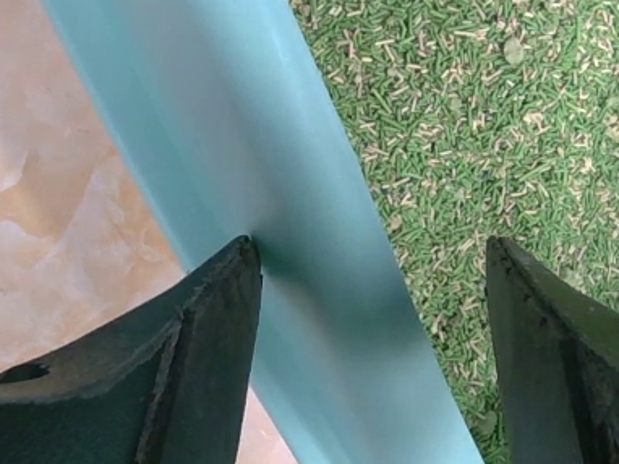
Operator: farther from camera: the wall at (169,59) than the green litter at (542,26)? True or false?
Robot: false
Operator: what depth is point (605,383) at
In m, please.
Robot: 0.072 m
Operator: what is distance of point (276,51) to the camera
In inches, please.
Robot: 4.4 in
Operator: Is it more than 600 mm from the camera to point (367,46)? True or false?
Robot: false
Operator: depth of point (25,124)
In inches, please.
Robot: 10.0 in
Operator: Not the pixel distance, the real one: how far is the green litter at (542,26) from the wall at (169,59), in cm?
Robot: 17.8 cm
